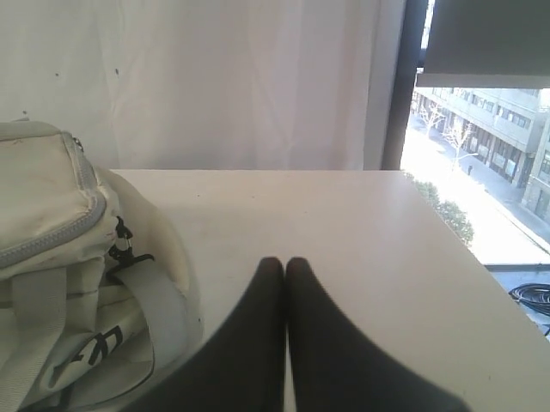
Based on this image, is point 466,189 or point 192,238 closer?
point 192,238

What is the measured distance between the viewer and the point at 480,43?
97.8 centimetres

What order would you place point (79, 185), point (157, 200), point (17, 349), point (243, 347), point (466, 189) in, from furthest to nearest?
point (466, 189), point (157, 200), point (79, 185), point (17, 349), point (243, 347)

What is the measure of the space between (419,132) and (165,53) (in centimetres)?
80.2

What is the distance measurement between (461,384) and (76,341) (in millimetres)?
316

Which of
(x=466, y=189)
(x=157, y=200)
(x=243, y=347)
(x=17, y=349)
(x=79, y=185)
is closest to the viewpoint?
(x=243, y=347)

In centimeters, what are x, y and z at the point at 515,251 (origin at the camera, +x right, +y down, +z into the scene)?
(83.9, 22.4, 149.1)

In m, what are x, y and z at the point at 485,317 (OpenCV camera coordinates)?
(0.211, 0.130, 0.428)

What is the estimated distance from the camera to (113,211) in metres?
0.415

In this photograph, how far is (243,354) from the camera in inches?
2.88

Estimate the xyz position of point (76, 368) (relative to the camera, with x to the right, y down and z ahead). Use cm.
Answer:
(-14.9, 13.7, 32.3)

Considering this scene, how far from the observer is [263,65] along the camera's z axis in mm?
742

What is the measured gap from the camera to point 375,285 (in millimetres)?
469

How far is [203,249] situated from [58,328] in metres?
0.208

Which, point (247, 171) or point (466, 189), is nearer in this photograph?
point (247, 171)

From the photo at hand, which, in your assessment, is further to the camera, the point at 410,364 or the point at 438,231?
the point at 438,231

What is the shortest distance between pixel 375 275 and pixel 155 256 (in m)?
0.250

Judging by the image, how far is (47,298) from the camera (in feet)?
1.118

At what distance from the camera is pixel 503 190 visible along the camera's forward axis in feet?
4.516

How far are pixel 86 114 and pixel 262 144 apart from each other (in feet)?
1.023

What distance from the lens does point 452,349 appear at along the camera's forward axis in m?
0.386

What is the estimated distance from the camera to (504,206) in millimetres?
1405

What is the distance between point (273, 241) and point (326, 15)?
1.366ft
